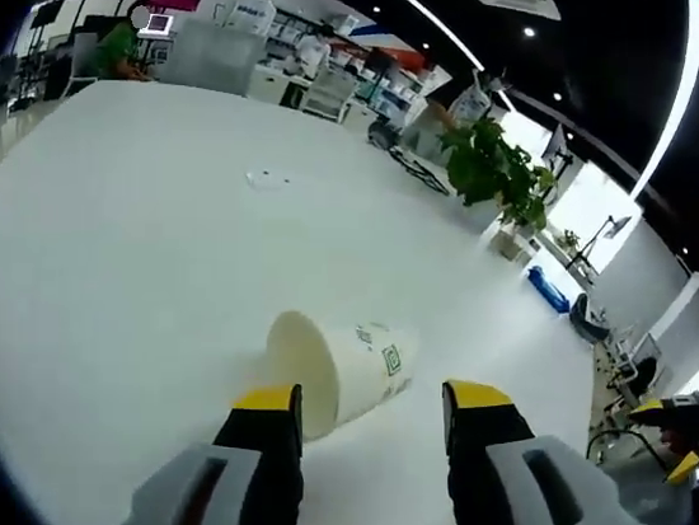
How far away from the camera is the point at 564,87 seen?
256.7cm

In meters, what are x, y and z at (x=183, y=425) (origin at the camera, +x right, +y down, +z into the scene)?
(-0.097, 0.092, 0.112)

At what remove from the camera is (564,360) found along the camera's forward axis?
0.393 metres

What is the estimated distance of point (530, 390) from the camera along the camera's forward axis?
274 millimetres

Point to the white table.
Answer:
(148, 248)

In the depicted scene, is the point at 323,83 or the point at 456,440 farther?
the point at 323,83

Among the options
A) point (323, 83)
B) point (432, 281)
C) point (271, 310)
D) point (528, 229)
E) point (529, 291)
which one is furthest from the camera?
point (323, 83)

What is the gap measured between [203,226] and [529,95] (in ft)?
20.523

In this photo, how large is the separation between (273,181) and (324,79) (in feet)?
8.794

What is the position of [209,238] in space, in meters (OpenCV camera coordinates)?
(-0.134, -0.023, 0.232)

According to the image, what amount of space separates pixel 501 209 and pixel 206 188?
0.732 meters

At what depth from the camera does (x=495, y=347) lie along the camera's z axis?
31.4 centimetres

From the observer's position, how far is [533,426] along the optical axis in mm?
223

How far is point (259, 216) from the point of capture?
0.294m

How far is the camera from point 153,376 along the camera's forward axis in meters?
0.121

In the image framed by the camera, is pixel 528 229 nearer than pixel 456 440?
No

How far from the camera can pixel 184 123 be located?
39.5 centimetres

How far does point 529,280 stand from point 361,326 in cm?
70.9

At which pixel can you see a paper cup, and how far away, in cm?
[338, 373], 11.7 cm
